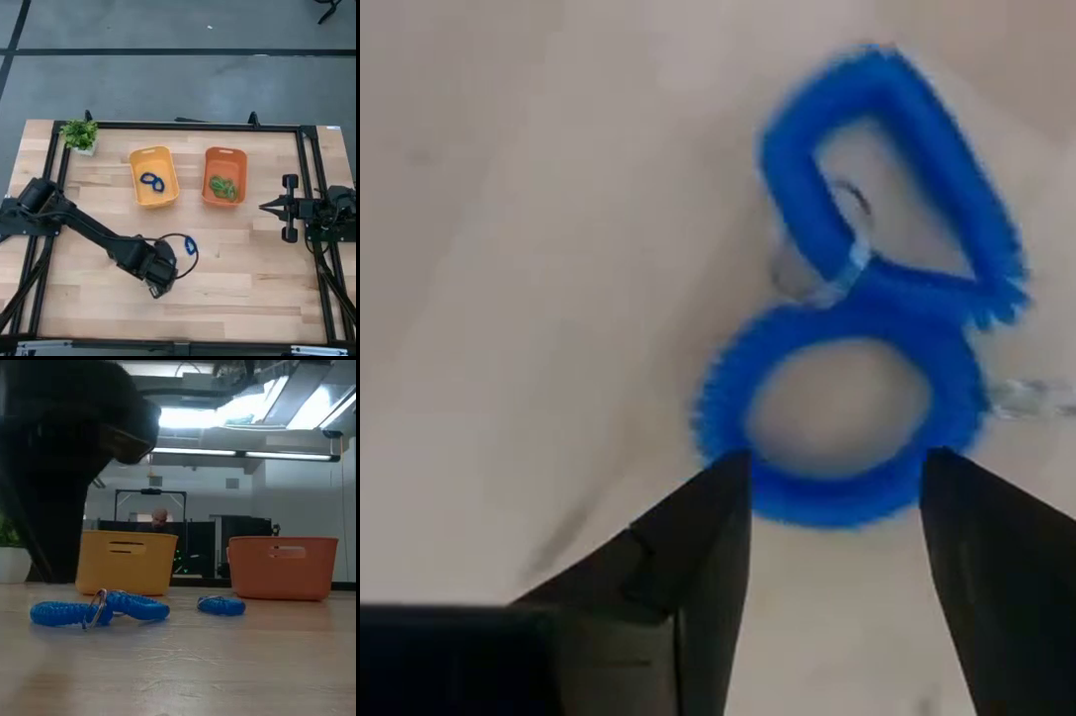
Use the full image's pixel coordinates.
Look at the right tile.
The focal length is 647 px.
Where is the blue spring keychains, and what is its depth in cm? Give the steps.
Location: (852, 406)
Edges: (707, 374), (1006, 215)
Size in pixels = sqrt((1006 - 707)**2 + (374 - 215)**2) = 339 px
True size ~ 6.4 cm
Depth = focal length * true size / size in pixels = 647 * 6.4 / 339 = 12.2 cm
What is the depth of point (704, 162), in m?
0.127
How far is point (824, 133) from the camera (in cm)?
11.9
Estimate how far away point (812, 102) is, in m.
0.115
